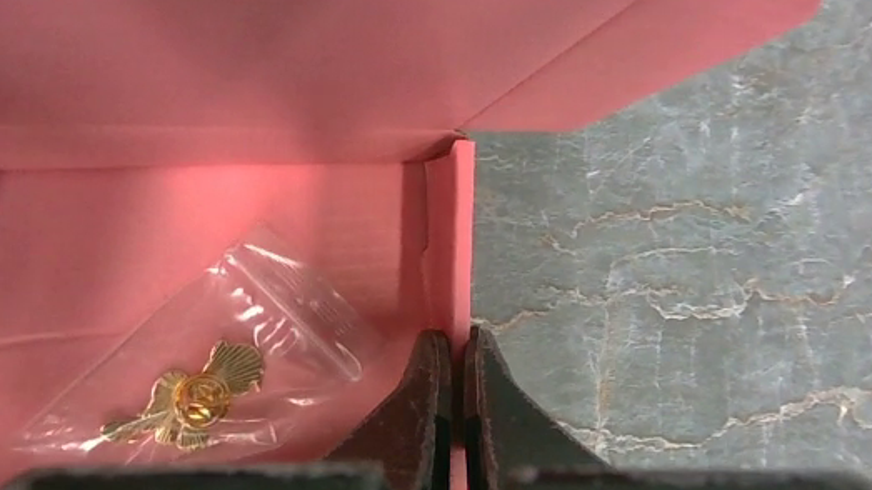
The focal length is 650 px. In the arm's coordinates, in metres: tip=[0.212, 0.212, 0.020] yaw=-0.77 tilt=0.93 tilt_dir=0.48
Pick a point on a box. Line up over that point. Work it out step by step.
Box: at (187, 55)
Spot straight below the gripper: (434, 341)
Offset right in the picture ≈ -0.056 m
Offset up in the picture ≈ 0.048 m
Picture right, in the arm's axes = (cos(yaw), sin(yaw)) = (cos(-0.77), sin(-0.77)) = (0.718, -0.696)
Picture up, in the arm's axes = (-sin(yaw), cos(yaw)) = (0.696, 0.718)
Move = offset right × picture right + offset up × picture up = -0.056 × (0.718, -0.696) + 0.048 × (0.696, 0.718) = (-0.007, 0.073) m
Goal = tip + move = (0.212, 0.212) + (-0.007, 0.073) = (0.205, 0.285) m
Distance to move = √((-0.007)² + 0.073²) = 0.073 m
Lined up before moving (within 0.02 m)? 0.073 ≥ 0.02, so no
